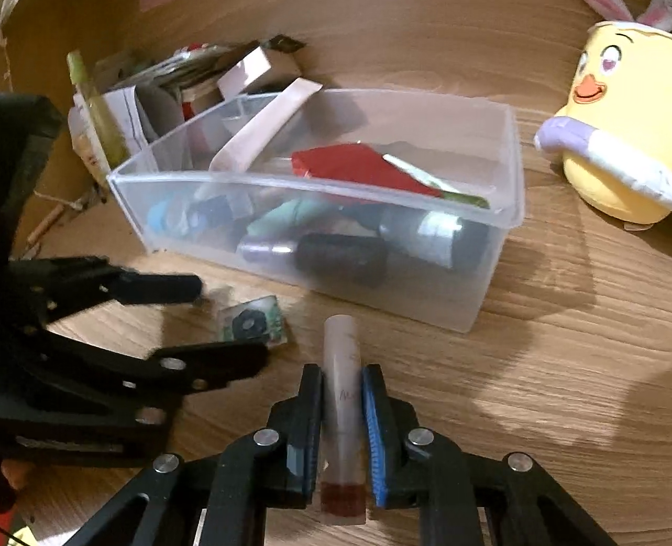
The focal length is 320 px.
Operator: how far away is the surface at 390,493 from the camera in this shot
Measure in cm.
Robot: Looks like 6.0 cm.
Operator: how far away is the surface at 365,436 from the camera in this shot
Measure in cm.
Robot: Looks like 9.9 cm.
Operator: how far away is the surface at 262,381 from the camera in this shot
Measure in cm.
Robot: Looks like 14.8 cm.
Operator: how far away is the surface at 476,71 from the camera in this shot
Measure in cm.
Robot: Looks like 27.4 cm.
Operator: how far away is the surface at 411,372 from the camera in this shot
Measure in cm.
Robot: Looks like 14.1 cm.
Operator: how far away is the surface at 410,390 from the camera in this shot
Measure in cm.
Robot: Looks like 13.5 cm.
